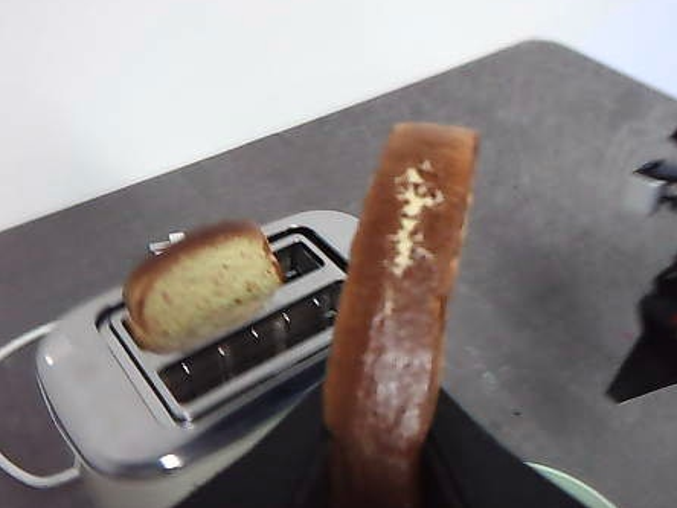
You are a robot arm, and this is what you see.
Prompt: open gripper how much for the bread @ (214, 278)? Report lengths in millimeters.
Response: 66 millimeters

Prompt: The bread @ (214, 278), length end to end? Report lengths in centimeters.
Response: 10.5 centimeters

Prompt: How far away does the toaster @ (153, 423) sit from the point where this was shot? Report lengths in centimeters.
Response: 40.5 centimeters

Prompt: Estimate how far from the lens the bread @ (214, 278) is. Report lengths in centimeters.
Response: 45.8 centimeters

